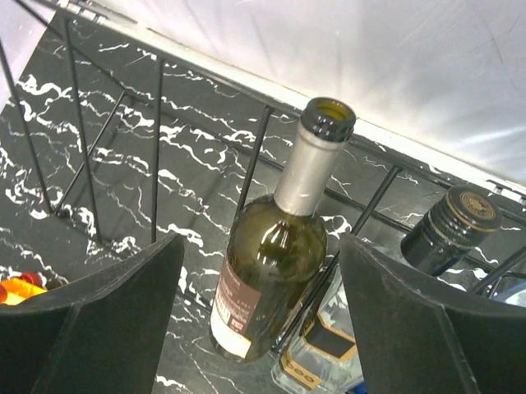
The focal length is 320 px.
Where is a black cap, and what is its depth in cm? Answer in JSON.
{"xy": [327, 118], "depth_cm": 15.7}
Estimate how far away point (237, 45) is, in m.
0.374
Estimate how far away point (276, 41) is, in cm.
31.9
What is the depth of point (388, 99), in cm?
32.9
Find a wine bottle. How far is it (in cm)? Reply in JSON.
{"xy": [276, 248], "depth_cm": 21.4}
